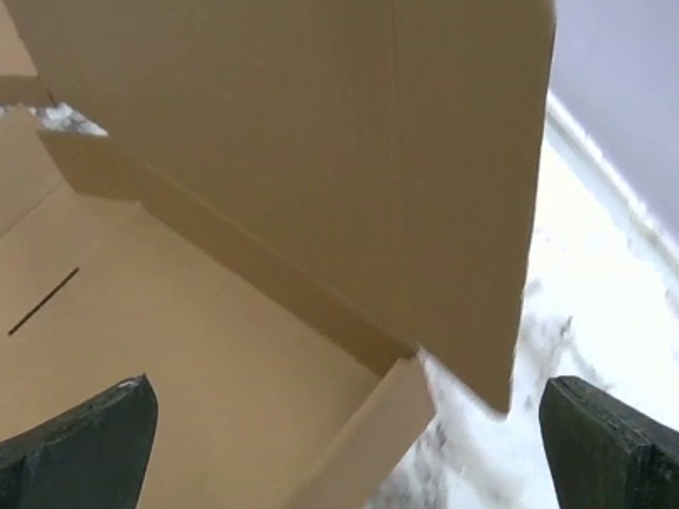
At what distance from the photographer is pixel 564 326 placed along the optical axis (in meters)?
0.43

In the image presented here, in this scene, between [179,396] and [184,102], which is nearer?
[184,102]

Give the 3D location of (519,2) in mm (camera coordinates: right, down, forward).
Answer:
(36, -50, 133)

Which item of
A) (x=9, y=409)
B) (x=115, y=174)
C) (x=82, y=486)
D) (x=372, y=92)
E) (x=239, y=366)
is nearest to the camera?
(x=82, y=486)

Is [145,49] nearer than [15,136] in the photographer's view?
Yes

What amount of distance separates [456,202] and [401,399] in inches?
4.75

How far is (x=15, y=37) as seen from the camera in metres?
0.57

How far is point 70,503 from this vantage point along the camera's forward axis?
0.11 meters

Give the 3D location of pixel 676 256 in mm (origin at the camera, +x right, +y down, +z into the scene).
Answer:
(246, 1, 466)

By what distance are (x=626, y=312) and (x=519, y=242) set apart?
30.7 centimetres

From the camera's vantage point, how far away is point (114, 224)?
17.90 inches

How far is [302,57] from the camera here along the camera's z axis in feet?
0.65

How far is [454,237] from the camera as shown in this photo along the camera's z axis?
19.4 cm

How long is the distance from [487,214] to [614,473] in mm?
87

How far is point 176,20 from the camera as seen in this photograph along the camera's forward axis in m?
0.24

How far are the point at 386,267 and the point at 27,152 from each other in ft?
1.12

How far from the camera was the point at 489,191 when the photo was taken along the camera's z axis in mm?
170

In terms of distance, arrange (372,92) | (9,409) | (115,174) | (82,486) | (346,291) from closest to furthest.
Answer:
(82,486)
(372,92)
(346,291)
(9,409)
(115,174)

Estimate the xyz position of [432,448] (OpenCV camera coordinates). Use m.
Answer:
(0.057, 0.117, 0.387)

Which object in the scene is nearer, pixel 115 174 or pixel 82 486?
pixel 82 486

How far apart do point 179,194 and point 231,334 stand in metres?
0.08

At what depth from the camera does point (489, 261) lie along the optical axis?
18.7 centimetres

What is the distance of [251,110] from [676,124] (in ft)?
1.12
